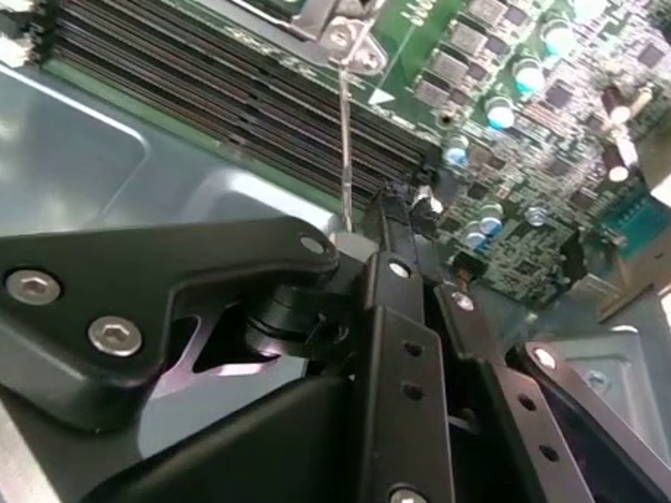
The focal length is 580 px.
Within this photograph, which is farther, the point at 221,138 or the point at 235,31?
the point at 221,138

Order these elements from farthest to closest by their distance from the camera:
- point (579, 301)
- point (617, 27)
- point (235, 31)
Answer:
point (579, 301), point (235, 31), point (617, 27)

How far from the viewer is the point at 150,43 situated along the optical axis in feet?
0.649

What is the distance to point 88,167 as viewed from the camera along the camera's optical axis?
0.198 metres

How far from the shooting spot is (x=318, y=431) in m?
0.076

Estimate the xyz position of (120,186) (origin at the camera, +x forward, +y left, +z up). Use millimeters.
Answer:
(199, 72, 22)

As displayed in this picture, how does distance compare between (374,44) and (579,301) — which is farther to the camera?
(579,301)

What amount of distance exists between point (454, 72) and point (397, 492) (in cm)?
14.6

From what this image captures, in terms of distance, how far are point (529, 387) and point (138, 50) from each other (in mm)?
171

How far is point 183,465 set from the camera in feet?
0.207

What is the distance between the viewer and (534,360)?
0.372 feet

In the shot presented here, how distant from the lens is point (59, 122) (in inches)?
8.06

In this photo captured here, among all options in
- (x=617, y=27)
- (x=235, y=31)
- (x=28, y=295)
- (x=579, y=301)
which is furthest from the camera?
(x=579, y=301)

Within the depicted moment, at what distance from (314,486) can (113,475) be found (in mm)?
23

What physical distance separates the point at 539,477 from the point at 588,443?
0.105ft

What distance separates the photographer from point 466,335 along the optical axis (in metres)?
0.112

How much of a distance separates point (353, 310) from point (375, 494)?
50 mm

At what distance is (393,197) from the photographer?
0.158 meters

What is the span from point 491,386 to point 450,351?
0.015 meters

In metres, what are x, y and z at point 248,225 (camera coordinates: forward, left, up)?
(0.108, 0.016, 0.005)

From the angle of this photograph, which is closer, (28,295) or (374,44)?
(28,295)

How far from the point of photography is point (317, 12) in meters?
0.177

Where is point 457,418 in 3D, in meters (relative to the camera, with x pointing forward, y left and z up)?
(0.094, -0.020, -0.027)
